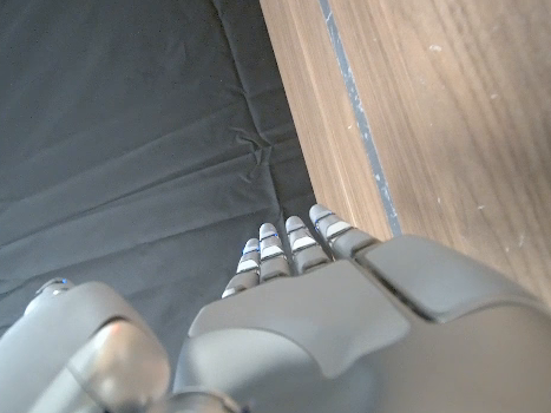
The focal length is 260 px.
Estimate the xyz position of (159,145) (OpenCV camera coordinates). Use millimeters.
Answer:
(-257, -124, 549)

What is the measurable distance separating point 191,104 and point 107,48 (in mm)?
255

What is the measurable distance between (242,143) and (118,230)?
12.67 inches

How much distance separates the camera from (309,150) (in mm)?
493

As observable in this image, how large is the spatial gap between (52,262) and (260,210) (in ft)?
1.576

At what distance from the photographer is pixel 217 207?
537mm

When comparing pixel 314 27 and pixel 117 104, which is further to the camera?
pixel 117 104

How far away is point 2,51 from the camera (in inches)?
22.78

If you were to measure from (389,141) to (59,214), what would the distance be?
65.6cm

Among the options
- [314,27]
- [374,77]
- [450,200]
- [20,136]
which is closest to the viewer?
[450,200]

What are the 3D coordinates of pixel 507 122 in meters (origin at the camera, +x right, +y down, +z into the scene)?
(0.102, -0.034, 0.138)

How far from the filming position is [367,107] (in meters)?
0.257

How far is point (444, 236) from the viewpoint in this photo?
0.203m

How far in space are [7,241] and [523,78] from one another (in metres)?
0.831

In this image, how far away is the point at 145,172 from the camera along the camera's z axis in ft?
1.776

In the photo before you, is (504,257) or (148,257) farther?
(148,257)

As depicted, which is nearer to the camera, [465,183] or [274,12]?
[465,183]

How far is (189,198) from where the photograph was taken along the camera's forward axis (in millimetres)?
537

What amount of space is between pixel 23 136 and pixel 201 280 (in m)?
0.548

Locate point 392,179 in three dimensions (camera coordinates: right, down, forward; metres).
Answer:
(0.097, -0.021, 0.248)

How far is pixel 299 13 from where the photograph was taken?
1.195 feet

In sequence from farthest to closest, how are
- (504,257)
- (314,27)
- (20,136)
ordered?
1. (20,136)
2. (314,27)
3. (504,257)

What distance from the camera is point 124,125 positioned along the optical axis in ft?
1.817
